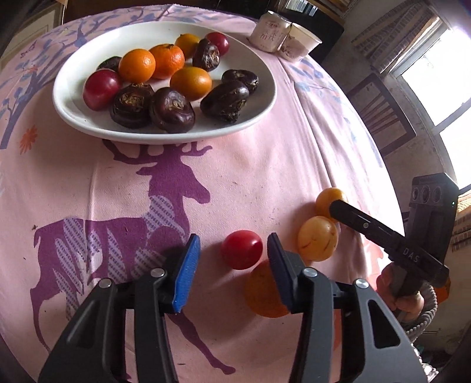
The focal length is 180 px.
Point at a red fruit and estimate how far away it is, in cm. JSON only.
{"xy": [243, 247], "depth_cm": 11.6}
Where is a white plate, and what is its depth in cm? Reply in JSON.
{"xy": [262, 97], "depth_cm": 17.6}
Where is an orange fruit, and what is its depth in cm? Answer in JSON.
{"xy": [136, 67], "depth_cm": 10.9}
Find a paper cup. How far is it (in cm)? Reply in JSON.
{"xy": [293, 49], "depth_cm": 27.3}
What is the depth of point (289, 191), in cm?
17.9
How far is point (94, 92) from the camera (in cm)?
9.7
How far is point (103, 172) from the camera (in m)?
0.118
